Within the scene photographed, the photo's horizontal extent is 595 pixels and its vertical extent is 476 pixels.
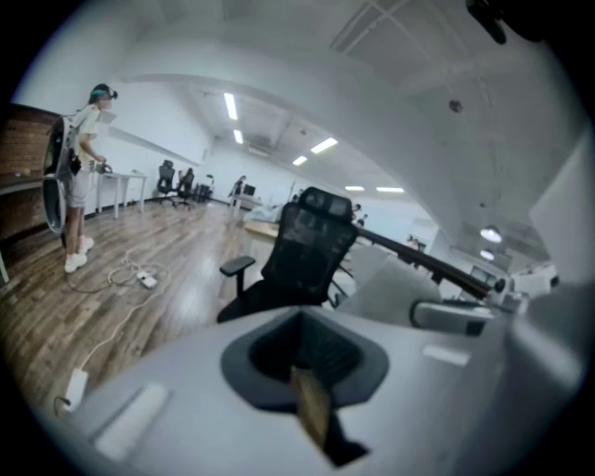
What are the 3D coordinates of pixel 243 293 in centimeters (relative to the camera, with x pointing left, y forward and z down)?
(30.4, 71.2, 30.5)

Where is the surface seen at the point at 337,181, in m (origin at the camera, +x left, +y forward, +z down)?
(-1.674, 5.681, -2.444)

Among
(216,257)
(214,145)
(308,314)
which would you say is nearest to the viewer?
(308,314)

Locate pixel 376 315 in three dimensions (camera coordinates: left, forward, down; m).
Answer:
(-0.082, 0.125, 0.082)

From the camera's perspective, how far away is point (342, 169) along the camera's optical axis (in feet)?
16.700

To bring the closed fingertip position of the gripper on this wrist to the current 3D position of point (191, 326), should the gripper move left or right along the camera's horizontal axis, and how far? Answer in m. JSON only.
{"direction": "left", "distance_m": 0.761}

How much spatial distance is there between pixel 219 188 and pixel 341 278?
18.853 ft

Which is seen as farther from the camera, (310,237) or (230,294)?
(230,294)

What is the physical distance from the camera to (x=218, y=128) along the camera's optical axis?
13.508 feet

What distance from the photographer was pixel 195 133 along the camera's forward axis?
10.851 feet

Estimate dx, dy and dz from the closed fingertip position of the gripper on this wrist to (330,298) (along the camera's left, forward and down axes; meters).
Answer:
(-0.316, 1.212, 0.559)

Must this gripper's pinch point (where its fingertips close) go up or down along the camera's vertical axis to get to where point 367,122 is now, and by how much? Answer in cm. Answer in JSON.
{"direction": "up", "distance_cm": 140.0}

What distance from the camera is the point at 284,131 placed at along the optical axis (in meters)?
4.004

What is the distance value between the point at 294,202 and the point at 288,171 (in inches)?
210.58

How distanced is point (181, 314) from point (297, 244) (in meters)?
1.020

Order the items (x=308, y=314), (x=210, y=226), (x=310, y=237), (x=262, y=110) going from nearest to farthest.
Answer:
1. (x=308, y=314)
2. (x=310, y=237)
3. (x=210, y=226)
4. (x=262, y=110)

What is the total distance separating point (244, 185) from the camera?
5284mm

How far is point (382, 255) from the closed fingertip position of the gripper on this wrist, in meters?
0.097

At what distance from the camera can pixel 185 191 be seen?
120.05 inches

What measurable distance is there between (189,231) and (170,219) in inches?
27.66

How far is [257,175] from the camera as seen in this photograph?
5467 mm

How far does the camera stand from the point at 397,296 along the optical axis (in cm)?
11.7

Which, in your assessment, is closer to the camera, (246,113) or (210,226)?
(210,226)

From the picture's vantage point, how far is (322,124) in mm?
1526

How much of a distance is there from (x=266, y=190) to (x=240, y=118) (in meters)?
2.865

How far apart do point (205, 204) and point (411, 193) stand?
20.529ft

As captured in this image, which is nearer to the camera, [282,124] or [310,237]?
[310,237]
